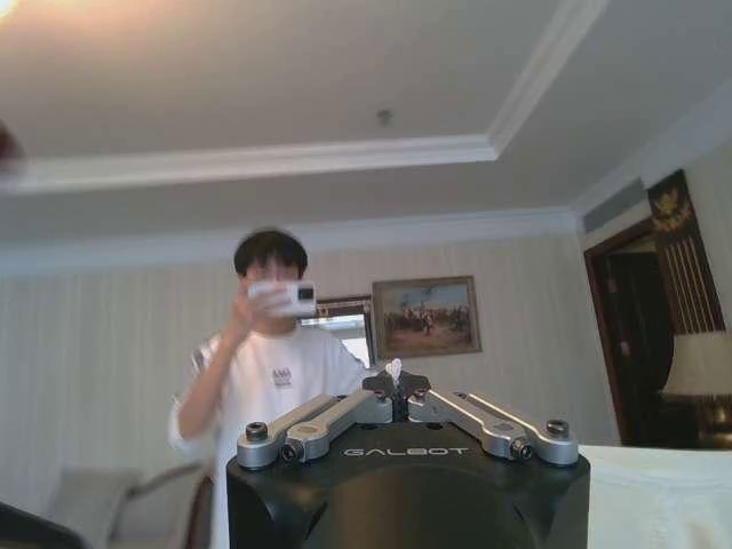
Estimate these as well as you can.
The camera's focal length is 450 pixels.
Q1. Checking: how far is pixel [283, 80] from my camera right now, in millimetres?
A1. approximately 2025 mm

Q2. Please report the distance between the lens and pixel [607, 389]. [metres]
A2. approximately 3.447 m

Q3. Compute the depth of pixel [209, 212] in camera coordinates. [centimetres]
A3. approximately 308.5 cm

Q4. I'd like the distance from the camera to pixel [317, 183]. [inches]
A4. approximately 111.3 in

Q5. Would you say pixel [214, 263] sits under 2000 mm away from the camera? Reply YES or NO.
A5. NO

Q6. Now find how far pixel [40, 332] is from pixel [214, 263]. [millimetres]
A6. approximately 1345 mm

